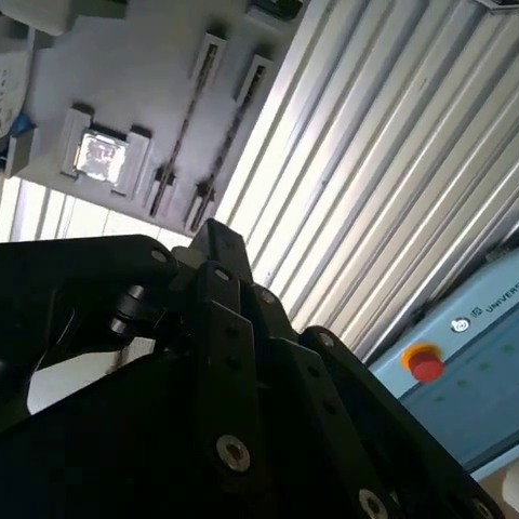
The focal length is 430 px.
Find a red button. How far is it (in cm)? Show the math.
Position in the image: (424, 363)
Endpoints: (416, 354), (435, 379)
Size in the image = √((435 - 416)² + (379 - 354)²) = 31 px
Physical size ≈ 2.9 cm
Distance from the camera = focal length × physical size / size in the image = 430 × 2.9 / 31 = 40.2 cm
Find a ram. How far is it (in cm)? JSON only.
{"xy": [185, 123], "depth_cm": 33.0}
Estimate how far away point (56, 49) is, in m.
0.306
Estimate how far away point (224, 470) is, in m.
0.060
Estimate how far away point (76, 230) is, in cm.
38.6
